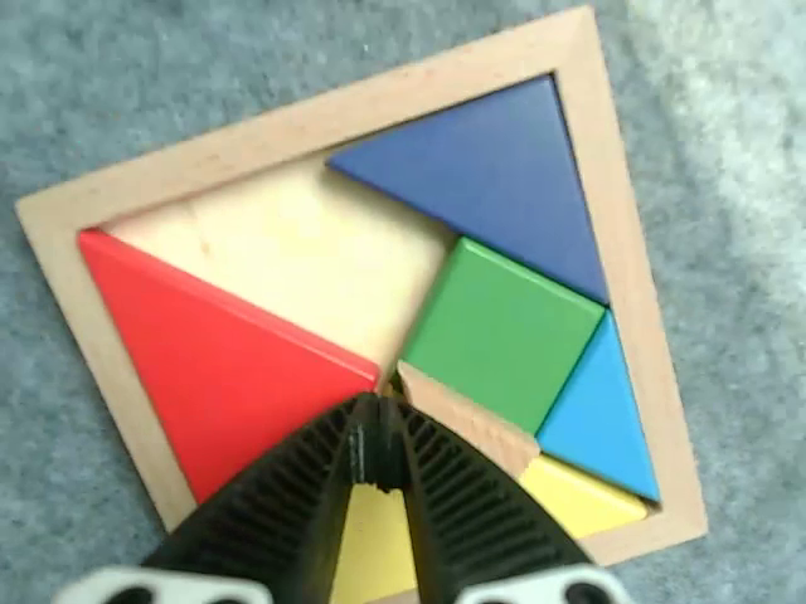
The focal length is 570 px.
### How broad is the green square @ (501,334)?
0.035 m

